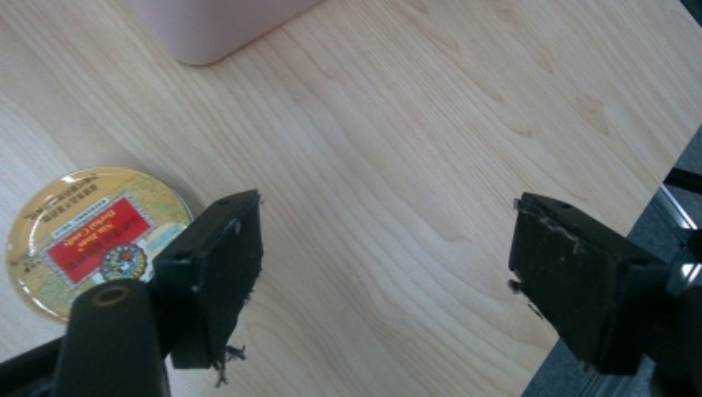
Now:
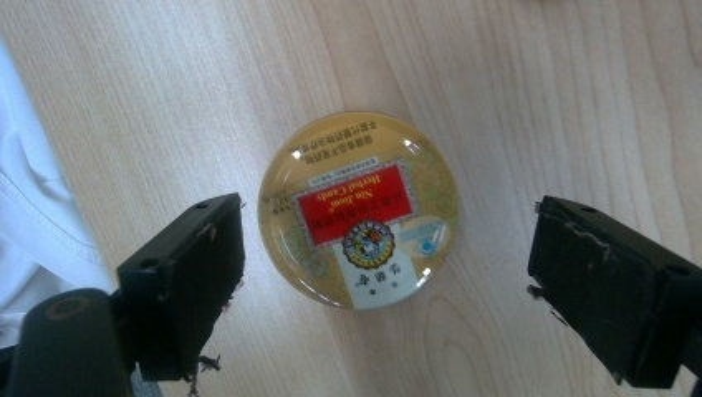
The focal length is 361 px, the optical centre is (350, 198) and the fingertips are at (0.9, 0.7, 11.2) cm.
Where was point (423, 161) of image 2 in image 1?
[144, 188]
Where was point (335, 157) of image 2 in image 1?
[69, 209]
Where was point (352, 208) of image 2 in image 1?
[99, 241]
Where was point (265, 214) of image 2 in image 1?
[17, 275]
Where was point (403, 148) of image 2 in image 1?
[124, 184]
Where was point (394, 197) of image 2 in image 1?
[132, 221]
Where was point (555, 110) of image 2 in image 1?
[252, 129]
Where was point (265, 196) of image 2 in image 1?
[13, 260]
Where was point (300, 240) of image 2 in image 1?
[59, 284]
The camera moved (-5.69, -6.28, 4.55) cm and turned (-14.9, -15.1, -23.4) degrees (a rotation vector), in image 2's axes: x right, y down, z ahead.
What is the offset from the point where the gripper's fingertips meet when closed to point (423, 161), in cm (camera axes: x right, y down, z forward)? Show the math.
Match in image 1: (144, 188)
Lens distortion: small
Without the rotation = (144, 188) rotated by (14.9, 15.1, 23.4) degrees = (283, 38)
Parallax in x = 283 − 423 = -140 px
Pixels from centre = 283 − 350 = -67 px
Depth = (focal length × move right − pixels from centre × move ahead) / parallax = (361 × (-5.69) − (-67) × 4.55) / (-140) = (-2054.09 − (-304.85)) / (-140) = -1749.24 / (-140) = 12.5 cm
Right of the camera = (x − centre x) × depth / focal length = (423 − 350) × 12.5 / 361 = 2.5 cm
Down from the camera = (y − centre y) × depth / focal length = (161 − 198) × 12.5 / 361 = -1.3 cm
From the fingertips = (right, down, depth) − fingertips = (2.5, -1.3, 12.5) − (0.9, 0.7, 11.2) = (1.6, -2.0, 1.3) cm
If I closed now, would that point be between the fingertips? no
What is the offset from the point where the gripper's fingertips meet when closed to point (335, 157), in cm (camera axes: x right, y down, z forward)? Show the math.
Match in image 1: (69, 209)
Lens distortion: small
Without the rotation = (69, 209) rotated by (14.9, 15.1, 23.4) degrees = (219, 35)
Parallax in y = 35 − 157 = -122 px
Pixels from centre = 35 − 198 = -163 px
Depth = (focal length × move down − pixels from centre × move ahead) / parallax = (361 × (-6.28) − (-163) × 4.55) / (-122) = (-2267.08 − (-741.65)) / (-122) = -1525.43 / (-122) = 12.5 cm
Right of the camera = (x − centre x) × depth / focal length = (335 − 350) × 12.5 / 361 = -0.5 cm
Down from the camera = (y − centre y) × depth / focal length = (157 − 198) × 12.5 / 361 = -1.4 cm
From the fingertips = (right, down, depth) − fingertips = (-0.5, -1.4, 12.5) − (0.9, 0.7, 11.2) = (-1.4, -2.1, 1.3) cm
If I closed now, would that point be between the fingertips? no
